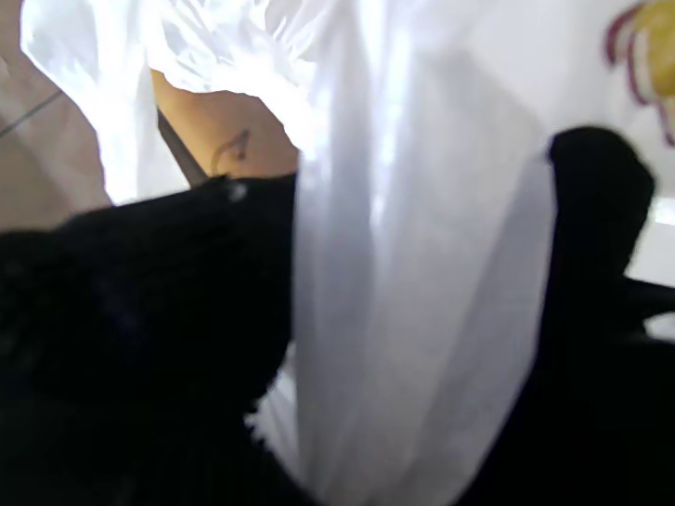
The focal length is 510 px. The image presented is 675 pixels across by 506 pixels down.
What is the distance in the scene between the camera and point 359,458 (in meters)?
0.07

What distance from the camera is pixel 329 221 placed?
0.245ft

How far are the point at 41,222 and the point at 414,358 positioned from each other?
1.423 ft

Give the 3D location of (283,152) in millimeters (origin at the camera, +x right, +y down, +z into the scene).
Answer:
(-53, -98, 491)

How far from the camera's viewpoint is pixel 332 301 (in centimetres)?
7.4

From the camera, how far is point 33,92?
0.42m

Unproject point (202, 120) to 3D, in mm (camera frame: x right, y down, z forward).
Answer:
(-124, -122, 461)

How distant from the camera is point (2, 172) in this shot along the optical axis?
40.9 centimetres

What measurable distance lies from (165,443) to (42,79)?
0.47 meters

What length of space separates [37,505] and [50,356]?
0.01m

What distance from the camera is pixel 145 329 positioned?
61 mm

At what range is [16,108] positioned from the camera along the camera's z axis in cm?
41.3

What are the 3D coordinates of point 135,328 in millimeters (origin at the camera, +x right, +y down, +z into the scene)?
(-24, 9, 60)

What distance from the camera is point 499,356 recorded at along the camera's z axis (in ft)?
0.25

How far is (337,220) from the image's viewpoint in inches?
2.94

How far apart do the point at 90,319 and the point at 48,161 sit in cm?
42.8
